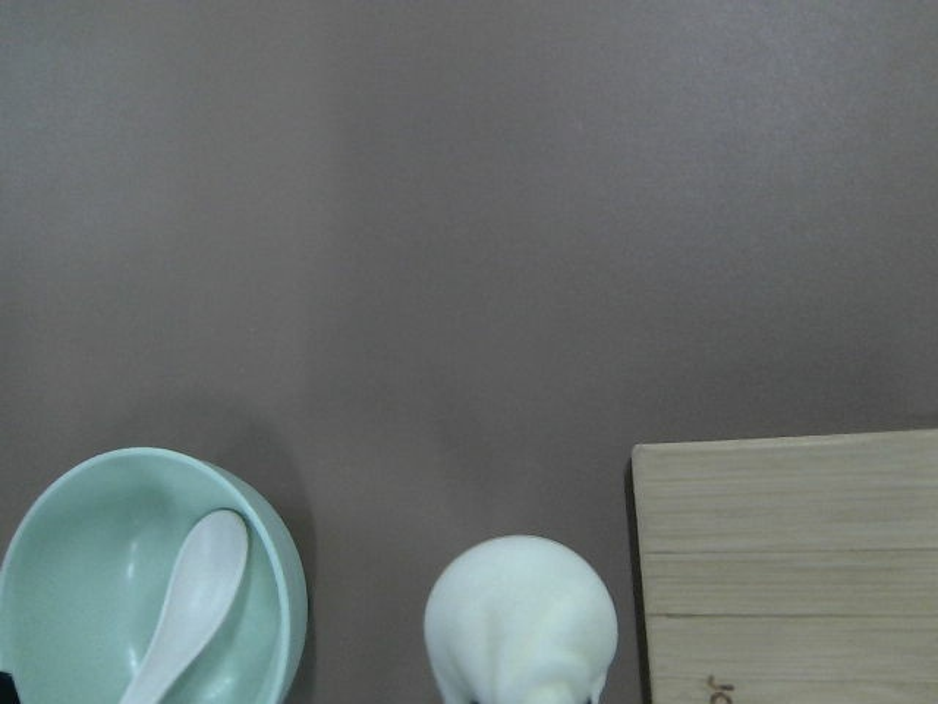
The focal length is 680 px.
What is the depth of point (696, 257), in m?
0.290
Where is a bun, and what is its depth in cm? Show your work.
Location: (521, 615)
Edges: (424, 619), (617, 619)
Apparent span = 617 − 424 = 193 px
True span ≈ 4.4 cm
Distance = focal length × true span / apparent span = 680 × 4.4 / 193 = 15.5 cm
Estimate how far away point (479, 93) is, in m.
0.324
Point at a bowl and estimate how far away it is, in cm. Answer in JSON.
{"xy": [79, 514], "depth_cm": 29.6}
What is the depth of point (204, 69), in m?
0.363
